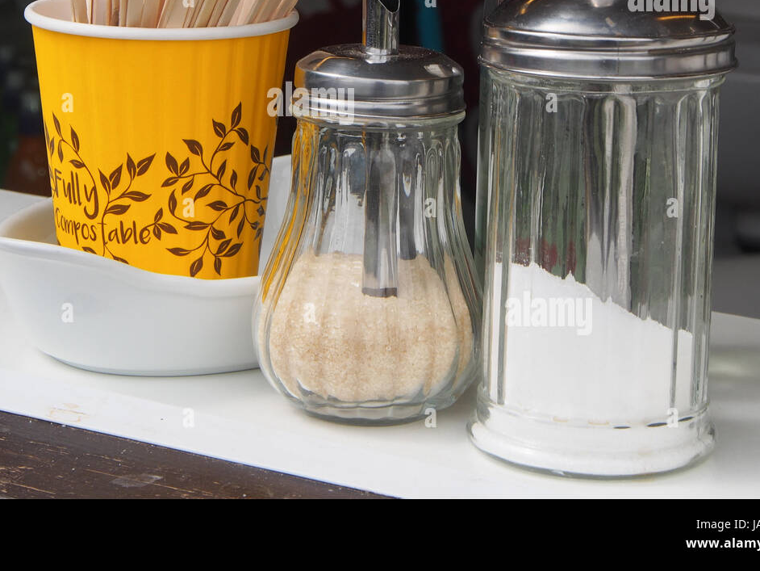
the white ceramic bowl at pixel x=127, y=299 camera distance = 24.4 inches
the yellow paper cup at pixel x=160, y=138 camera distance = 24.8 inches
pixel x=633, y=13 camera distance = 22.0 inches
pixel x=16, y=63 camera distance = 59.4 inches
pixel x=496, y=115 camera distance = 23.2 inches
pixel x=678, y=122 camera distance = 22.4 inches
